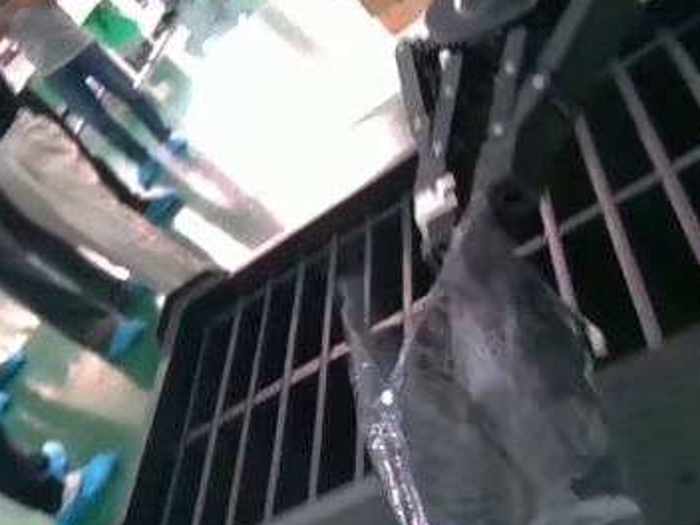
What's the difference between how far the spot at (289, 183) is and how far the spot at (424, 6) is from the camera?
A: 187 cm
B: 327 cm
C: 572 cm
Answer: A: 187 cm
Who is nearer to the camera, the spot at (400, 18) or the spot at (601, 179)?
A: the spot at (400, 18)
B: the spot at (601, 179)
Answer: B: the spot at (601, 179)
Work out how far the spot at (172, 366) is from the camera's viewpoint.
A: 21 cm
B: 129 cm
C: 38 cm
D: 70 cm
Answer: D: 70 cm
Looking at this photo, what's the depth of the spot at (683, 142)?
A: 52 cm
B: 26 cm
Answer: A: 52 cm
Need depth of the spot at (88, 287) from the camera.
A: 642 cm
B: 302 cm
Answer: B: 302 cm
